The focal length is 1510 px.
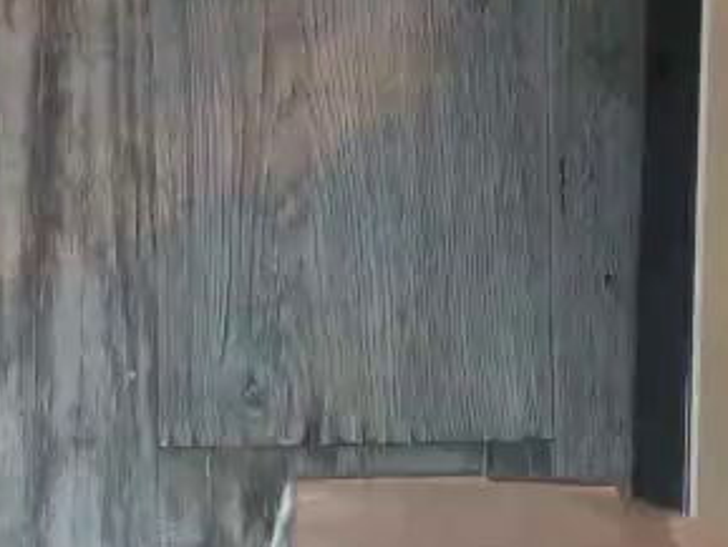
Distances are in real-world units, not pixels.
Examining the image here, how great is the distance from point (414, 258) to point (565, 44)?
0.086 m

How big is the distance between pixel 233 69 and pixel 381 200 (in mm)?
66

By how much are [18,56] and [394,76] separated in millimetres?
125

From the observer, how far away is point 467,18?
0.518 meters

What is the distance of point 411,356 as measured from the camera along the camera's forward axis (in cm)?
50.5

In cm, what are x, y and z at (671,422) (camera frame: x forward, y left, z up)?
(45.6, -9.1, -4.4)

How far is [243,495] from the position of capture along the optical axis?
0.497m

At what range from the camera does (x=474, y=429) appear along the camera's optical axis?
50.4 cm

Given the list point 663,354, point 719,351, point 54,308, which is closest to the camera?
point 719,351

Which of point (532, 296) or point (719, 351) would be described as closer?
point (719, 351)

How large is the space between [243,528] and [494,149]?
151mm

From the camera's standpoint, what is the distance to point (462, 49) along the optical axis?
517mm

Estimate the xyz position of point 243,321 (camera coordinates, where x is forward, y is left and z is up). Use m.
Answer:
(0.503, 0.040, -0.016)

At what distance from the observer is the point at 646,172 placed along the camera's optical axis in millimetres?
505

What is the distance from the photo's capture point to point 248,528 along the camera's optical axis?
0.496 meters

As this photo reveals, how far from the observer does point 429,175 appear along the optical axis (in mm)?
512

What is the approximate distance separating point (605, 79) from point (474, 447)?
0.424ft

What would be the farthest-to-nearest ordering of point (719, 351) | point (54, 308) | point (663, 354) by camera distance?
point (54, 308) > point (663, 354) > point (719, 351)

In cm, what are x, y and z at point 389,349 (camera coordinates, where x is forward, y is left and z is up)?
(50.5, -0.8, -2.5)

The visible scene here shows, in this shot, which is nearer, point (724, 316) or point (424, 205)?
point (724, 316)

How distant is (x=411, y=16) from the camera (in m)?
0.517

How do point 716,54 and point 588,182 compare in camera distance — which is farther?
point 588,182
